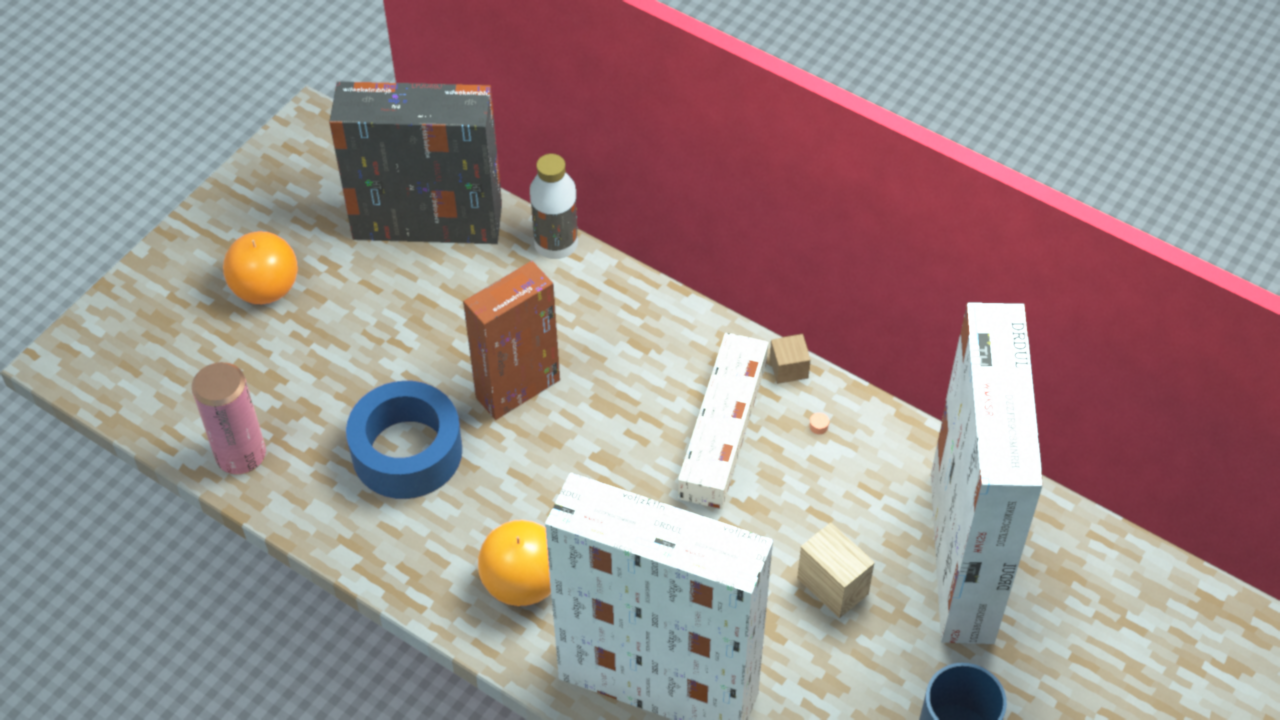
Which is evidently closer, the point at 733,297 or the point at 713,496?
the point at 713,496

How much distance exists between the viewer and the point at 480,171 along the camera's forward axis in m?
2.10

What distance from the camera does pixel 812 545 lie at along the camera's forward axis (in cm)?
189.5

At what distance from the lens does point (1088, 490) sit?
2272 millimetres

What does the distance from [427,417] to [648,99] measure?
0.47m

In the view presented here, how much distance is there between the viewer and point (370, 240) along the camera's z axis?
2.20 meters

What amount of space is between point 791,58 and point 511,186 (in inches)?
36.24

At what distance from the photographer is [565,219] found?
2.14m

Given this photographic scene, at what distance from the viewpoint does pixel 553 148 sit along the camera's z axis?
2.43 metres

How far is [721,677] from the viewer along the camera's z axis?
174.7 centimetres

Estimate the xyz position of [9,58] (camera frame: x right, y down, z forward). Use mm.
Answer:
(-1078, -515, 3330)

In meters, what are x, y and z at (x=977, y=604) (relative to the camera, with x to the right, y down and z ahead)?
(0.318, 0.231, 1.838)

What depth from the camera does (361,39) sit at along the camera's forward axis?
10.992 ft

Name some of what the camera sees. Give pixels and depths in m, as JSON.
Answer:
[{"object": "box", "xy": [723, 421], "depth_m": 2.010}]

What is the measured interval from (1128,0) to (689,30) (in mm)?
1532

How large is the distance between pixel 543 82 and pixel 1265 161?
4.619ft

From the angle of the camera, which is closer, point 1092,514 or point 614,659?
point 614,659
